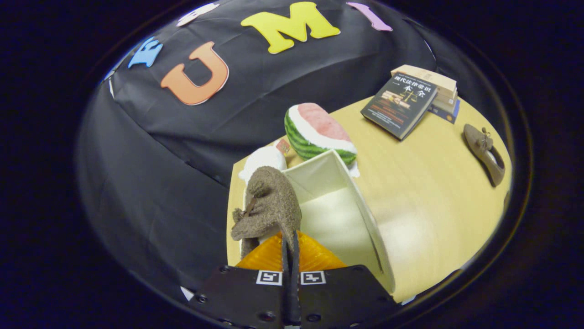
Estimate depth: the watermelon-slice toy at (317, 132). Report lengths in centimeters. 35.1 centimeters
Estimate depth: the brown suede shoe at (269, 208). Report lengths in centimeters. 14.4 centimeters
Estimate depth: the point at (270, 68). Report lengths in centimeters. 47.1 centimeters
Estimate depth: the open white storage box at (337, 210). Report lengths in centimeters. 32.8 centimeters
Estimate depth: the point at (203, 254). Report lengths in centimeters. 58.8 centimeters
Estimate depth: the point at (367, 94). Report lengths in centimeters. 59.5 centimeters
